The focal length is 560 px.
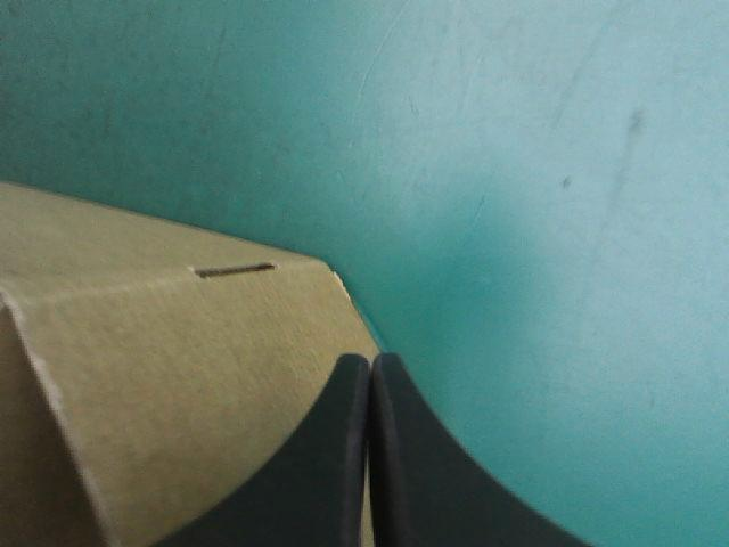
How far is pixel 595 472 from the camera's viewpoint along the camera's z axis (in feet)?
0.827

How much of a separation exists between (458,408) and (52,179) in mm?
237

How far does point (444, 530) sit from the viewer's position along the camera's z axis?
62mm

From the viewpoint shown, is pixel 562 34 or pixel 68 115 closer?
pixel 562 34

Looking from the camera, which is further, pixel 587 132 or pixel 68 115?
pixel 68 115

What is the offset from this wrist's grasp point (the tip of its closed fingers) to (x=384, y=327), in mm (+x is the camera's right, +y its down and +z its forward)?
(9, 6, 145)

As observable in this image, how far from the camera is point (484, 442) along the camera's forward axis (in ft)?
0.858

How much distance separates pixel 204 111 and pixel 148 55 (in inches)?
1.59

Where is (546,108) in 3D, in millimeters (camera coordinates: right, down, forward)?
(79, -60, 246)

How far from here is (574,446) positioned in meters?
0.253

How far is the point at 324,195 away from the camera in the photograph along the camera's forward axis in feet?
0.881

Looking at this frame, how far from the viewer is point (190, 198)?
11.13 inches

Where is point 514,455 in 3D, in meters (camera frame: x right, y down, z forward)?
(0.069, 0.095, 0.259)

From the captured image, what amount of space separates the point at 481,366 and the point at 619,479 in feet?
0.249

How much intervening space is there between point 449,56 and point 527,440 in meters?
0.177

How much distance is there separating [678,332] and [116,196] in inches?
10.70

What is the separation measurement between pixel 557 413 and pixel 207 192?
0.195 meters

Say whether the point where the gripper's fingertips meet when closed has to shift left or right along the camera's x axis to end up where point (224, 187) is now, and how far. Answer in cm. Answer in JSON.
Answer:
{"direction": "left", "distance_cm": 7.0}

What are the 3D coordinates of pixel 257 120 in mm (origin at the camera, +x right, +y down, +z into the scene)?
(-51, -61, 273)

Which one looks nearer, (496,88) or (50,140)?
(496,88)

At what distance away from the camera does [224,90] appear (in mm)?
275

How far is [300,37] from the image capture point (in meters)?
0.266

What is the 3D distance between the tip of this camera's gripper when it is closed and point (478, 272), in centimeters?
14.5

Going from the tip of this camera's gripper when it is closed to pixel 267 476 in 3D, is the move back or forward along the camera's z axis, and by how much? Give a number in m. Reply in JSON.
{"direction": "back", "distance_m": 0.048}

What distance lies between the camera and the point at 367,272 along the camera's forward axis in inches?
10.50
